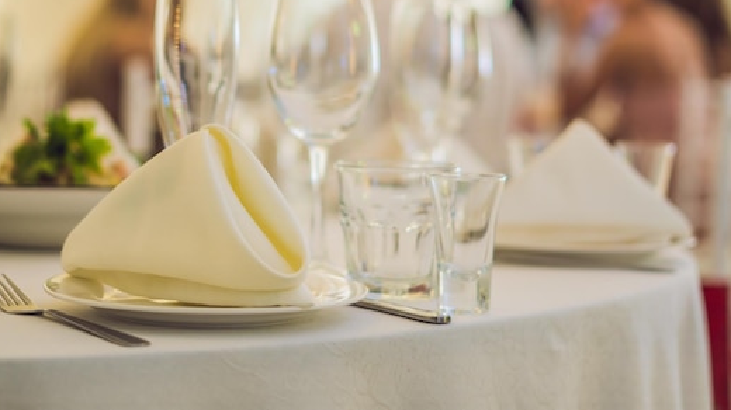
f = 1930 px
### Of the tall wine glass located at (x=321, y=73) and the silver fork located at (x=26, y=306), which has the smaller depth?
That's the silver fork.

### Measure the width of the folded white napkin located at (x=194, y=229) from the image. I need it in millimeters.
About 148 millimeters, judging by the image.

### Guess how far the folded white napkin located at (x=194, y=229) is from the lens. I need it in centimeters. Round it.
It's 124 centimeters away.

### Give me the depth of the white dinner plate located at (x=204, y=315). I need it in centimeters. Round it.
The camera is 121 centimeters from the white dinner plate located at (x=204, y=315).

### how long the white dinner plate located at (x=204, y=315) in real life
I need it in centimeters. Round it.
20 centimeters or so.

